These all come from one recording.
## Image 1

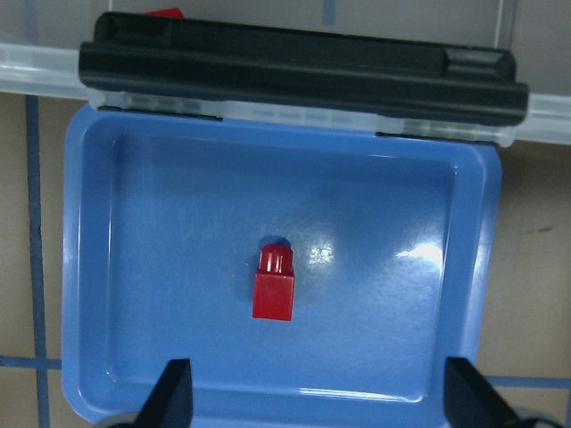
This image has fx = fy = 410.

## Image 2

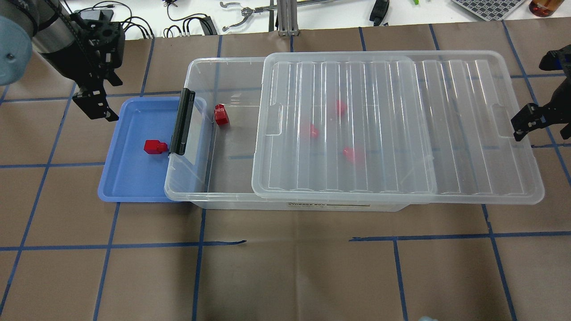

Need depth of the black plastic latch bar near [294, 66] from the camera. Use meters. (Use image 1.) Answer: 0.166 metres
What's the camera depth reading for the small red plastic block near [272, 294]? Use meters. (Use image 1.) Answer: 0.318 metres
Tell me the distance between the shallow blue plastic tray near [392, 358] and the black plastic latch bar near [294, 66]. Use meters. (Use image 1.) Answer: 0.284 metres
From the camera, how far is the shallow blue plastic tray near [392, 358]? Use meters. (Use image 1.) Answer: 0.361 metres
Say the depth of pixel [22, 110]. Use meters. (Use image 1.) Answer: 0.330 metres
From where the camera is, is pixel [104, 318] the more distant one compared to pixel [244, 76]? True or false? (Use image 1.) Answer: true
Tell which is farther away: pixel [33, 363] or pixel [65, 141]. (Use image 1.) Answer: pixel [33, 363]
